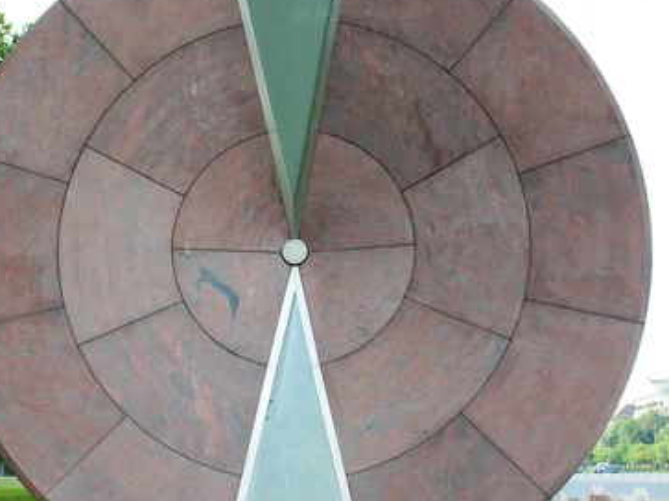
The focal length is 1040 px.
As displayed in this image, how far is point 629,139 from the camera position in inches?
392

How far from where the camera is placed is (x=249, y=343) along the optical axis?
10.3 meters

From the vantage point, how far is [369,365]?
10278 mm

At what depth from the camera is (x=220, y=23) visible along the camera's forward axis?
403 inches

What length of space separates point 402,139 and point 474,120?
0.74m

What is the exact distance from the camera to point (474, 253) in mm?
10321

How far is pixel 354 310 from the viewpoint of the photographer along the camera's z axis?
10.5m

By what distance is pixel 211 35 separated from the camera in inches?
403

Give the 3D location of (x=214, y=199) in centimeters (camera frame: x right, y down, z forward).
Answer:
(-122, -51, 1050)

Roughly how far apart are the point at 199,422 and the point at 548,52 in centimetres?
488

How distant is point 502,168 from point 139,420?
4.29 meters

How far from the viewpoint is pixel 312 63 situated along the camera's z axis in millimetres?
10378

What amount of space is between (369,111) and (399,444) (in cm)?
331

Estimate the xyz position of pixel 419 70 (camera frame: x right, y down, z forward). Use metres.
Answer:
(0.83, -1.77, 10.25)

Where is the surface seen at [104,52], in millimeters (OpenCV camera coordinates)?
(-2243, -1930, 10023)

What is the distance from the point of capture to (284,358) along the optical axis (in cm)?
1031

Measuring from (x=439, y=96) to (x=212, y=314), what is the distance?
10.2ft

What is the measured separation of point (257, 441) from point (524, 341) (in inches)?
108
